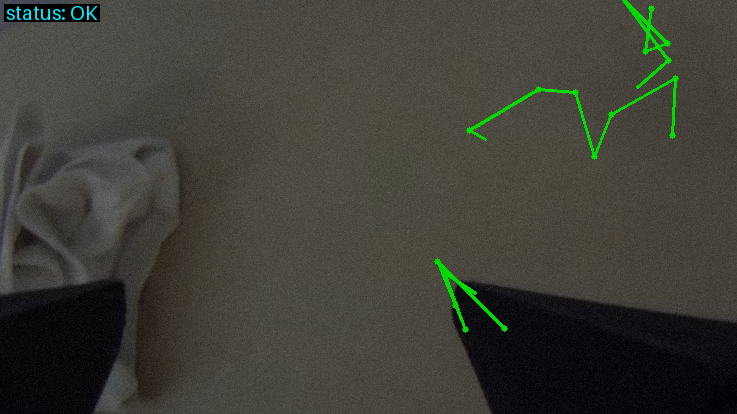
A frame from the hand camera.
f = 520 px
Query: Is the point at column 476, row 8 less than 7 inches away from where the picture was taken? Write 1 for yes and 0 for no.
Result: 0
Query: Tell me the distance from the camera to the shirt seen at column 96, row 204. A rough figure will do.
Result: 9 inches
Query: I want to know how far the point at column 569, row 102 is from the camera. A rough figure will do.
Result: 10 inches
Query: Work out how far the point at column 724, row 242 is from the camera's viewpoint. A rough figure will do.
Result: 8 inches
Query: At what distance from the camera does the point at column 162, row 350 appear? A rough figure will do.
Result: 10 inches
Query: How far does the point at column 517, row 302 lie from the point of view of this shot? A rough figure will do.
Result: 3 inches
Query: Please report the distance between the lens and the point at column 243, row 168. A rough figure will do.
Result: 11 inches
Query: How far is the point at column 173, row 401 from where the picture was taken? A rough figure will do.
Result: 10 inches
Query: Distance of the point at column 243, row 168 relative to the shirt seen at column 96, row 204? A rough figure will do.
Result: 3 inches
